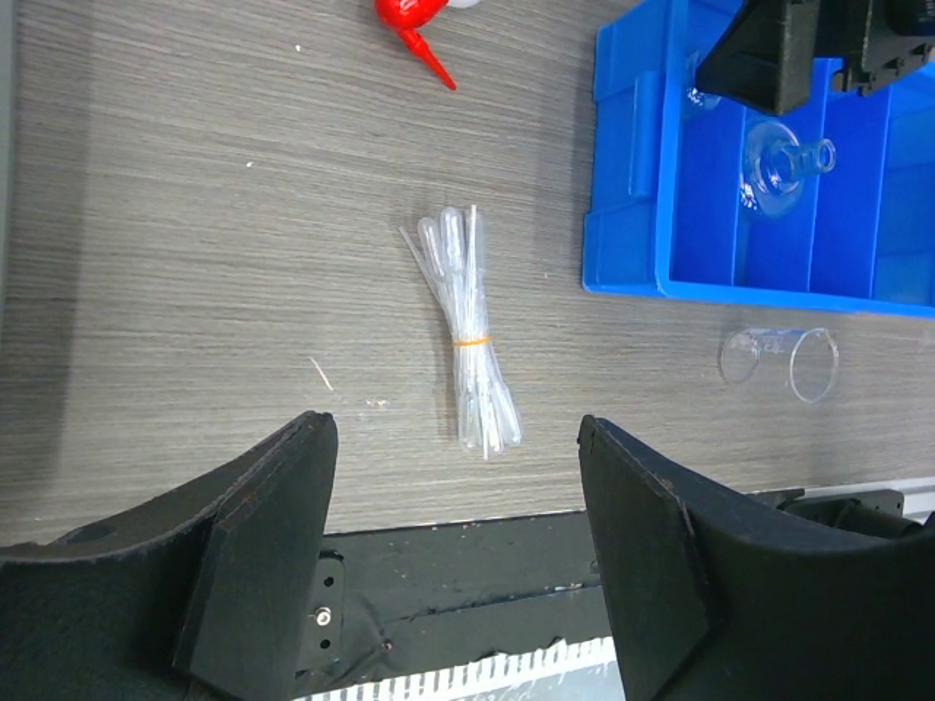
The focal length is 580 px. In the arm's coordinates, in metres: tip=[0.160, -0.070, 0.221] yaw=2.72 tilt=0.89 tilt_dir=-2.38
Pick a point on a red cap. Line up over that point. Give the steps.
Red cap: pixel (398, 21)
Going straight down, the gripper lands at: (308, 358)
Offset right in the picture ≈ 0.044 m
Offset up in the picture ≈ 0.187 m
Picture right, in the arm's axes = (cos(yaw), sin(yaw)) = (cos(2.72), sin(2.72)) = (-0.912, 0.409)
Picture up, in the arm's axes = (-sin(yaw), cos(yaw)) = (-0.409, -0.912)
Move = offset right * picture right + offset up * picture up = 0.044 * (-0.912, 0.409) + 0.187 * (-0.409, -0.912) = (-0.117, -0.153) m
New position = tip + move = (0.160, -0.070) + (-0.117, -0.153) = (0.043, -0.223) m
Length of the move = sqrt((-0.117)^2 + (-0.153)^2) = 0.193 m
Lined up to begin with (within 0.02 m)? 0.193 >= 0.02, so no
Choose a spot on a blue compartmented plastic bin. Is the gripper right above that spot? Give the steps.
Blue compartmented plastic bin: pixel (666, 230)
Going straight down, the gripper lands at: (308, 358)
Offset right in the picture ≈ 0.195 m
Offset up in the picture ≈ 0.076 m
Picture right, in the arm's axes = (cos(yaw), sin(yaw)) = (cos(2.72), sin(2.72)) = (-0.912, 0.409)
Picture up, in the arm's axes = (-sin(yaw), cos(yaw)) = (-0.409, -0.912)
Move = offset right * picture right + offset up * picture up = 0.195 * (-0.912, 0.409) + 0.076 * (-0.409, -0.912) = (-0.209, 0.010) m
New position = tip + move = (0.160, -0.070) + (-0.209, 0.010) = (-0.049, -0.060) m
Length of the move = sqrt((-0.209)^2 + 0.010^2) = 0.209 m
Lined up (within 0.02 m)? 0.209 >= 0.02, so no
